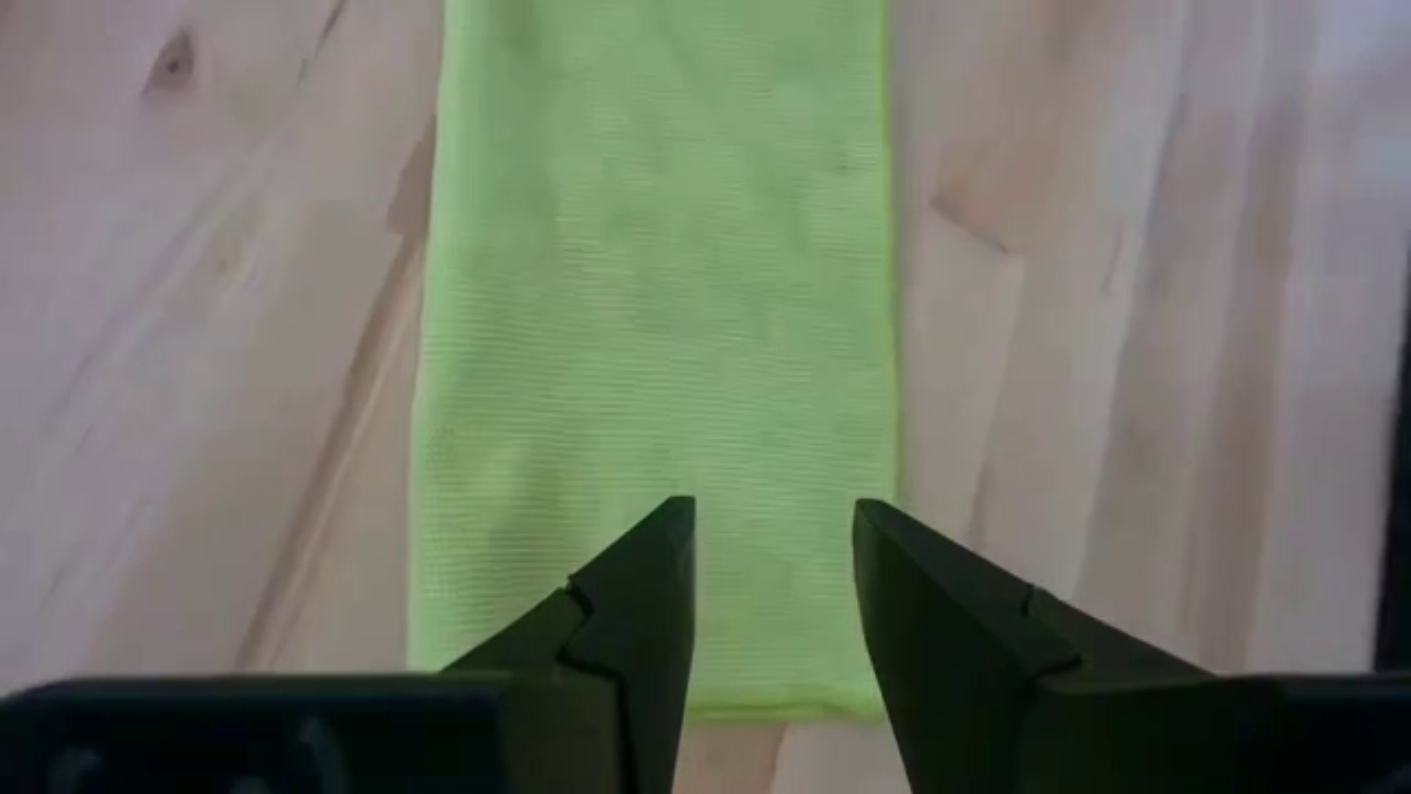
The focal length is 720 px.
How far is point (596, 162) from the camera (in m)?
0.211
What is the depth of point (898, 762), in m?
0.214
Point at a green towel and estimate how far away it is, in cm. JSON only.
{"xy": [658, 345], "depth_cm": 20.9}
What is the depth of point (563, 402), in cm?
20.0
